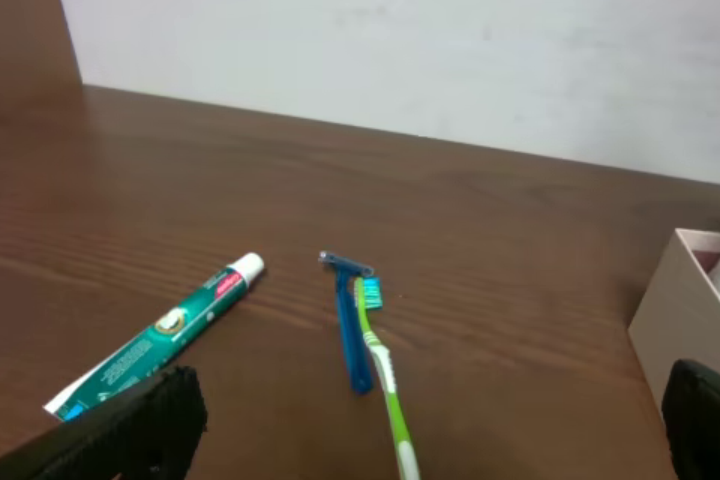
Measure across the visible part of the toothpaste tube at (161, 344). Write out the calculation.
Real size ≈ 2.4 cm
Edges: (148, 327), (172, 358)
Size in pixels = √((172 - 148)² + (358 - 327)²) = 39 px
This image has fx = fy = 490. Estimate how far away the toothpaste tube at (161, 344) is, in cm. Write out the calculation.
Depth = focal length × real size / size in pixels = 490 × 2.4 / 39 = 30.2 cm
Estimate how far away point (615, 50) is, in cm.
53.2
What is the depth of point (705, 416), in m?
0.082
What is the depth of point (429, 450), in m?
0.263
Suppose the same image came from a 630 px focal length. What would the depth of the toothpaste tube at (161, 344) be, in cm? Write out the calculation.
Depth = focal length × real size / size in pixels = 630 × 2.4 / 39 = 38.8 cm
